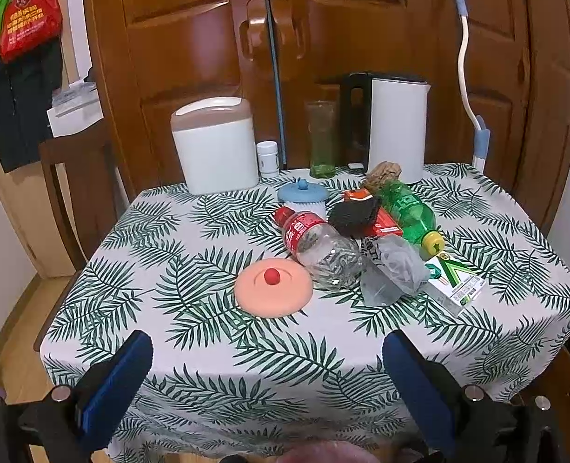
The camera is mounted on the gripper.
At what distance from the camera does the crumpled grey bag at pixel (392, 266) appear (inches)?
About 10.8 in
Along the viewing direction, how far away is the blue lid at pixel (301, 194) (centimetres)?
About 48.7 cm
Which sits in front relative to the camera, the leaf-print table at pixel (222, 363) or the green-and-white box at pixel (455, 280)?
The leaf-print table
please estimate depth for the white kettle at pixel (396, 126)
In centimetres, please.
About 48.5 cm
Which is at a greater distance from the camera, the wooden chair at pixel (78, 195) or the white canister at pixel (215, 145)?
The wooden chair
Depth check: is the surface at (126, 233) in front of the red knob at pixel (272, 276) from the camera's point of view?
No
